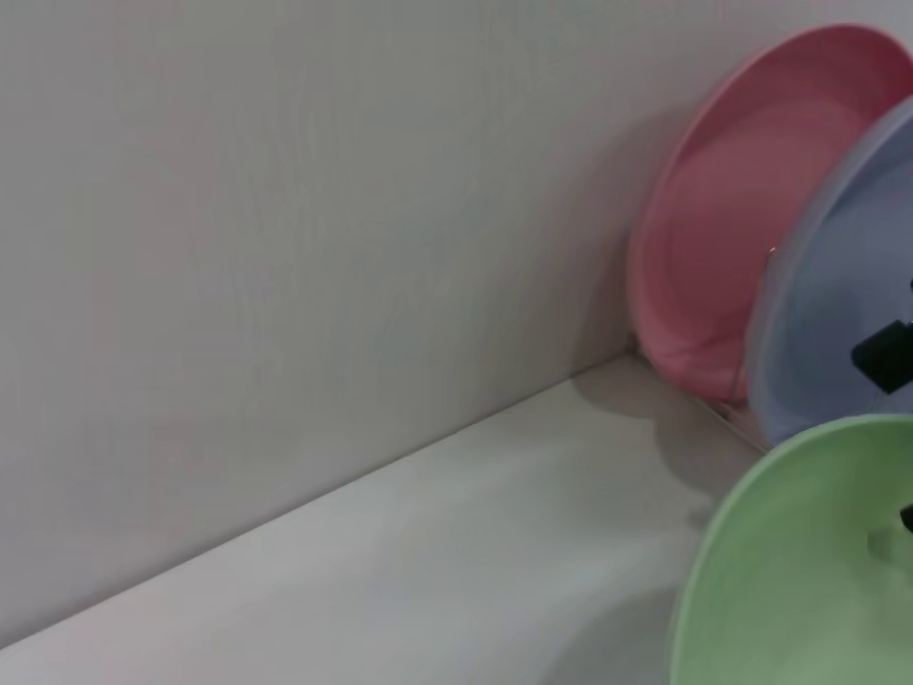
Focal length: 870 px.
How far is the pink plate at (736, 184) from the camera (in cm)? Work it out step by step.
Actual size ≈ 17.9 cm
Opposite edges: (657, 367), (847, 25)
Size in pixels = √((847 − 657)² + (367 − 25)²) = 391 px
Distance from the camera = focal length × actual size ÷ size in pixels = 870 × 17.9 ÷ 391 = 39.8 cm
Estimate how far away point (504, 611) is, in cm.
39.5
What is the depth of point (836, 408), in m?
0.417
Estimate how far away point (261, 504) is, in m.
0.437
